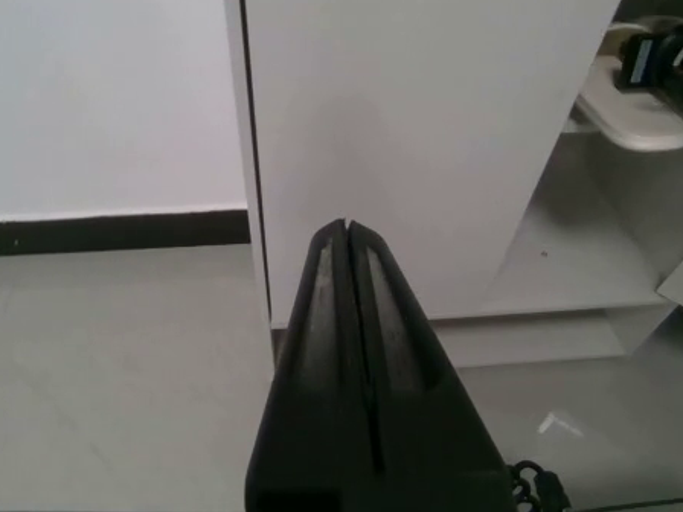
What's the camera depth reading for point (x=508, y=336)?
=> 30.4 in
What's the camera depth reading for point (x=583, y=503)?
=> 25.7 in
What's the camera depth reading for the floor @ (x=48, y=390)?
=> 26.5 in
